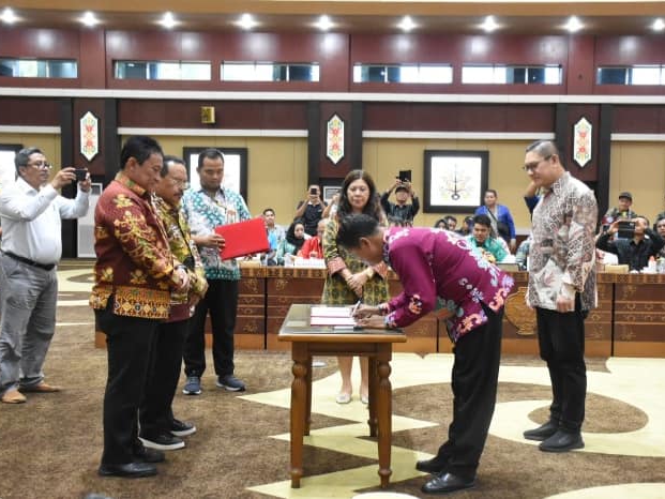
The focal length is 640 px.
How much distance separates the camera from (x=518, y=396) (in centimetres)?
394

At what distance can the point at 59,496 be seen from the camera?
2479 millimetres

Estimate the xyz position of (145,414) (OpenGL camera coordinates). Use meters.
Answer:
(-0.88, -0.78, -3.03)

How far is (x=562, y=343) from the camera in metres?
2.95

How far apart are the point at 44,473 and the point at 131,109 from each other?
9883 millimetres

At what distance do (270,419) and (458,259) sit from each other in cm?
158

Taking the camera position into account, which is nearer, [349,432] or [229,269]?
[349,432]

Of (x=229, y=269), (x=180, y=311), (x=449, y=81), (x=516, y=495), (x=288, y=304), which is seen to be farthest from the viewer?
(x=449, y=81)

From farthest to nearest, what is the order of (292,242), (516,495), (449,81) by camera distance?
(449,81), (292,242), (516,495)

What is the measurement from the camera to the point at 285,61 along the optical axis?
37.9 feet

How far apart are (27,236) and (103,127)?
28.3 feet

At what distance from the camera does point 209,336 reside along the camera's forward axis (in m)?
5.29

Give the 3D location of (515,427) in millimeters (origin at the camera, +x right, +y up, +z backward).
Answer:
(970, -944, -3341)

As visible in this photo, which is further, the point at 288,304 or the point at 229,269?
the point at 288,304

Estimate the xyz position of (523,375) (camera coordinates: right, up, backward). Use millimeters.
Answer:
(1356, -895, -4485)

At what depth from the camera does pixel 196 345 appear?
3.99m

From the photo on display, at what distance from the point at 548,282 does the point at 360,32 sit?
940 centimetres

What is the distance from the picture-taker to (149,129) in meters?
11.6

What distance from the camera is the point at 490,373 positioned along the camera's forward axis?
250cm

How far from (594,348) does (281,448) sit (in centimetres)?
313

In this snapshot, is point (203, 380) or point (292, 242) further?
point (292, 242)

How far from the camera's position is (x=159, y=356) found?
3027mm

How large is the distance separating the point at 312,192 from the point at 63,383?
466 cm
